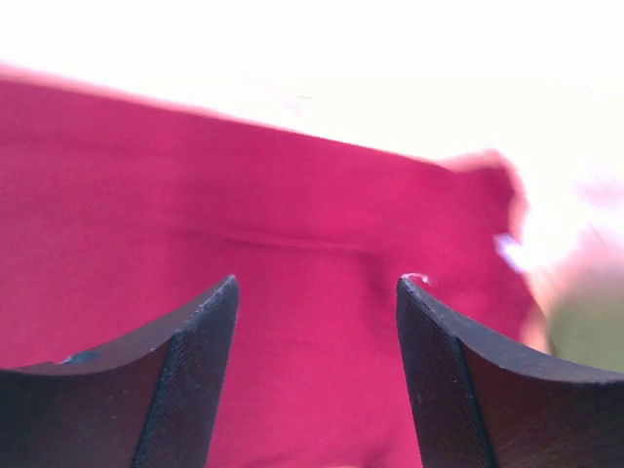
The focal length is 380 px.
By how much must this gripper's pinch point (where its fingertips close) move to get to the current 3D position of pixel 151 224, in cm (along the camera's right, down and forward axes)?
(-15.3, -3.2, 20.0)

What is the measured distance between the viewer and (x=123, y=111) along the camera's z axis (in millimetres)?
351

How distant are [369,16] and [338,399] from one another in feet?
1.525

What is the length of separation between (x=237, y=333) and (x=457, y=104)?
1.378 ft

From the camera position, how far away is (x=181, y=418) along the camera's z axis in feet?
0.292

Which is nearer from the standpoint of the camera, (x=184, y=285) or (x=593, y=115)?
(x=184, y=285)

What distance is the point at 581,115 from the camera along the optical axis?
64.0cm

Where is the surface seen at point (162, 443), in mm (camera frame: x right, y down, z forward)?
(-32, 43, 78)

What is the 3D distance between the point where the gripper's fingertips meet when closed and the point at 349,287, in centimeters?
28.1

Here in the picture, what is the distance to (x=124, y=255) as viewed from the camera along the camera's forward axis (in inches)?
13.32

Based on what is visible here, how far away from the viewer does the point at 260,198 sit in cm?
39.2

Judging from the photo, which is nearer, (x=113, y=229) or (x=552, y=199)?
(x=113, y=229)

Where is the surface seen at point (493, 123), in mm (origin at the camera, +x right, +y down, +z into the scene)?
(256, -166, 552)

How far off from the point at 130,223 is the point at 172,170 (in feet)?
0.207

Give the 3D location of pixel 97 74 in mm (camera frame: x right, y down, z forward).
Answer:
(-204, -150, 347)

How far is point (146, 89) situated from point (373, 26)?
294 millimetres

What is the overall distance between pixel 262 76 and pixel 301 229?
0.568ft

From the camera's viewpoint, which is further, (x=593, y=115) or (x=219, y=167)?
(x=593, y=115)

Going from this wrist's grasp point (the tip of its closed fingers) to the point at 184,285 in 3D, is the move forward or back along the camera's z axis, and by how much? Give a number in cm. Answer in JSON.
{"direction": "forward", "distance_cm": 20.7}

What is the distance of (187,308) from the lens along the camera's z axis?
0.109 meters

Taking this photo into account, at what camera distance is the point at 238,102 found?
400 millimetres

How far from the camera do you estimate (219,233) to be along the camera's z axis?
372mm

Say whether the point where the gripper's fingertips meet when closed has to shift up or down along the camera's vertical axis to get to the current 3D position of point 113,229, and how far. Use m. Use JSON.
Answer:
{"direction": "up", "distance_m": 0.027}

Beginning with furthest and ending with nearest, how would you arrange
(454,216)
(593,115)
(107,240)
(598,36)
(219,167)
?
1. (593,115)
2. (598,36)
3. (454,216)
4. (219,167)
5. (107,240)

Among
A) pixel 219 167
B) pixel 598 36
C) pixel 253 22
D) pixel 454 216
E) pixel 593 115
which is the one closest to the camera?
pixel 219 167

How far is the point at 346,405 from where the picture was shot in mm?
407

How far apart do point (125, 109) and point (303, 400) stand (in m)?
0.333
